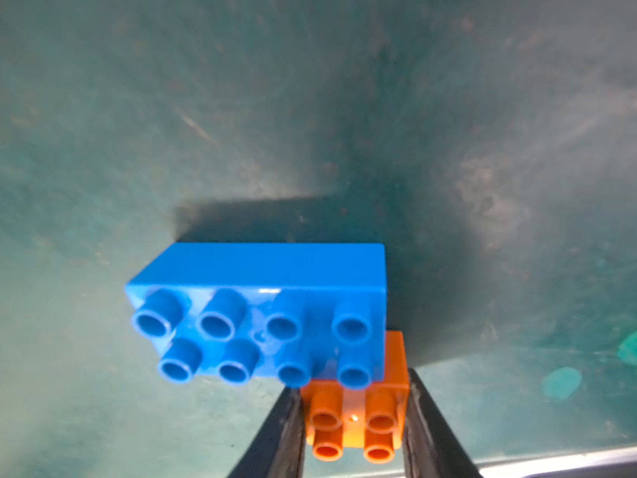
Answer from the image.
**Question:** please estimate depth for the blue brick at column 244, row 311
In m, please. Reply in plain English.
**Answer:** In camera coordinates, the blue brick at column 244, row 311 has a depth of 0.067 m.

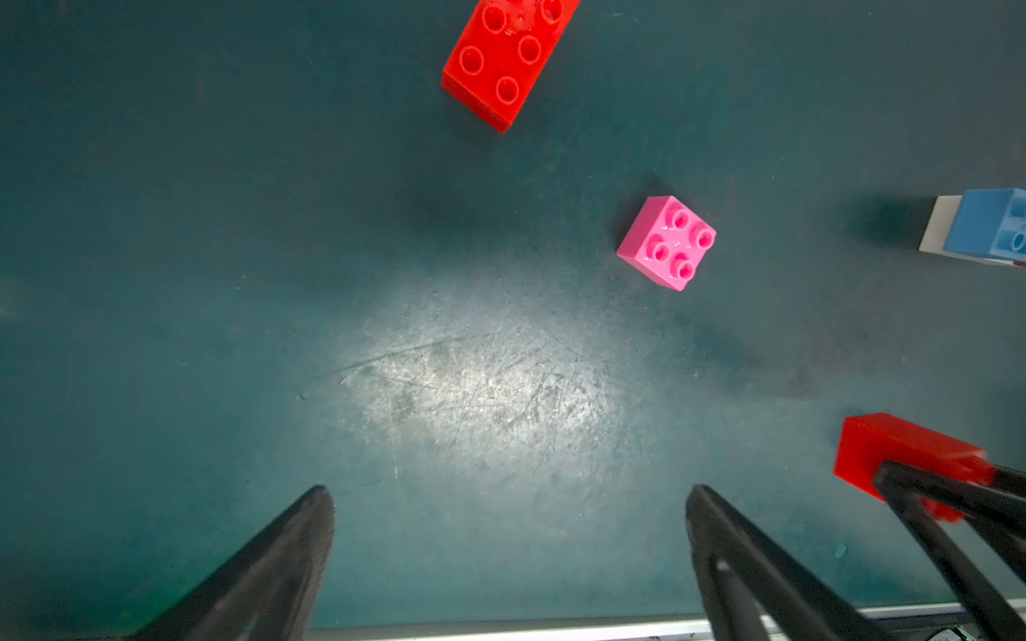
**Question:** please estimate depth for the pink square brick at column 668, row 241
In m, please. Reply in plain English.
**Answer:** In camera coordinates, the pink square brick at column 668, row 241 has a depth of 0.167 m.

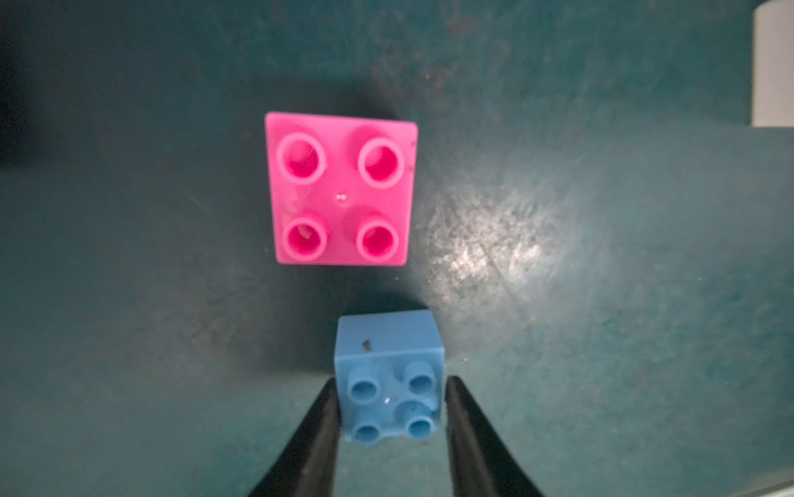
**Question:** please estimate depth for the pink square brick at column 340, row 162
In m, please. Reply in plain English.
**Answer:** In camera coordinates, the pink square brick at column 340, row 162 has a depth of 0.060 m.

